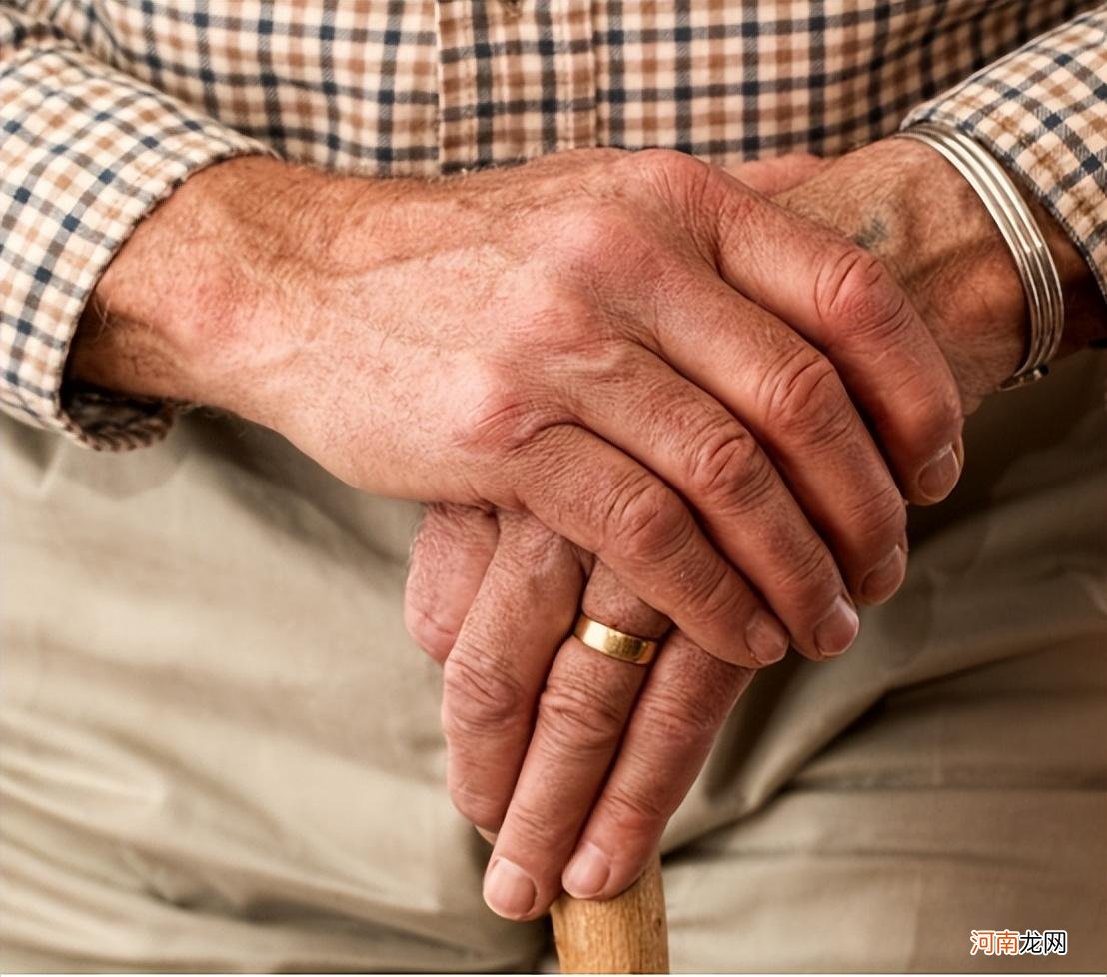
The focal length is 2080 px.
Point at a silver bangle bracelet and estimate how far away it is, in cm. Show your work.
Pixel: (1014, 237)
Endpoints: (950, 126), (1056, 352)
Apparent span = sqrt((1056 - 950)^2 + (352 - 126)^2) = 250 px
True span: about 6.6 cm
Depth = focal length * true span / apparent span = 2080 * 6.6 / 250 = 54.9 cm
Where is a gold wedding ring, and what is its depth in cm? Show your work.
Pixel: (614, 641)
Endpoints: (575, 626), (652, 656)
Apparent span = sqrt((652 - 575)^2 + (656 - 626)^2) = 83 px
True span: about 2.1 cm
Depth = focal length * true span / apparent span = 2080 * 2.1 / 83 = 52.6 cm
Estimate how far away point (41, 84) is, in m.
0.585
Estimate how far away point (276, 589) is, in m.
0.630
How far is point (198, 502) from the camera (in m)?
0.636
